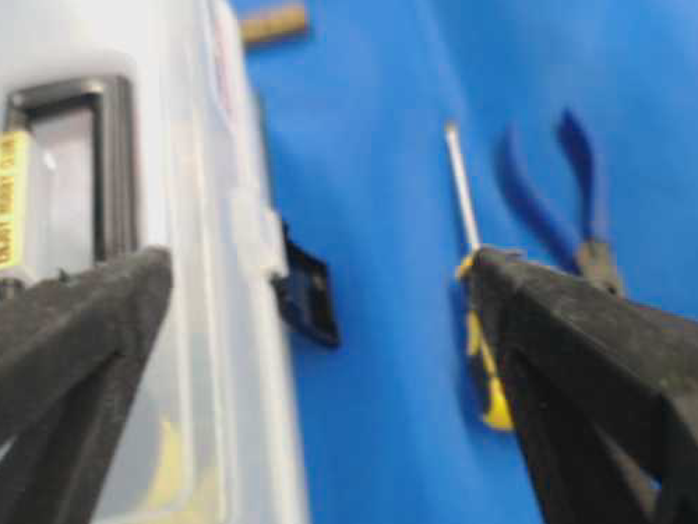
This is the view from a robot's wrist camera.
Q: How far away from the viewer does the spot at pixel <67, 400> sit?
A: 137 millimeters
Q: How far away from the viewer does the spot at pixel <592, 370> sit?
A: 109 millimeters
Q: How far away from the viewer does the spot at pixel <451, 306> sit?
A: 450 millimeters
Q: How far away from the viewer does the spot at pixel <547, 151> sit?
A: 485 millimeters
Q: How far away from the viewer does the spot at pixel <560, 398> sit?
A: 138 millimeters
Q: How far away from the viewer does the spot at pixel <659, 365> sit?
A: 102 millimeters
